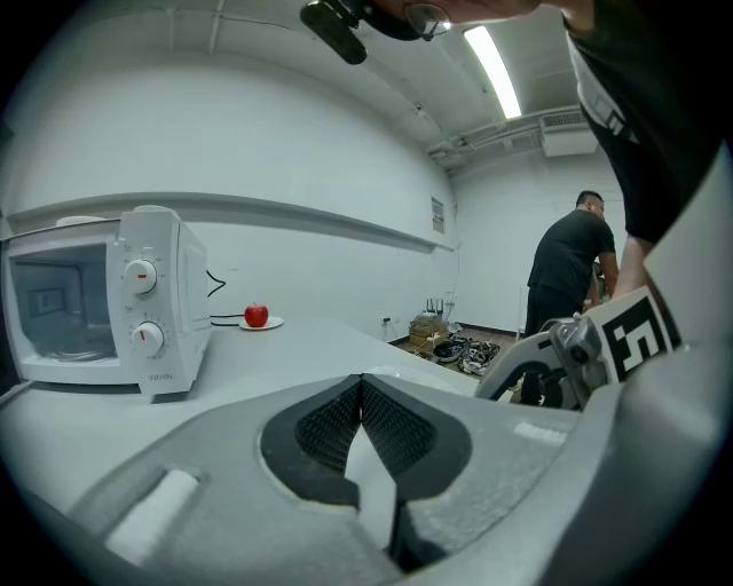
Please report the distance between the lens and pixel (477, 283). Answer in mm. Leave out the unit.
2778
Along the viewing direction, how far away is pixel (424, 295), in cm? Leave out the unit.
264.0
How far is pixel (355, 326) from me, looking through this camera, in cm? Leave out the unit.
184.4
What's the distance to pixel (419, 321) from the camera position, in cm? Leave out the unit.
240.9
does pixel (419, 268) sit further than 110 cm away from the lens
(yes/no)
yes
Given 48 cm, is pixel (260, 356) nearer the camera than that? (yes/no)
yes
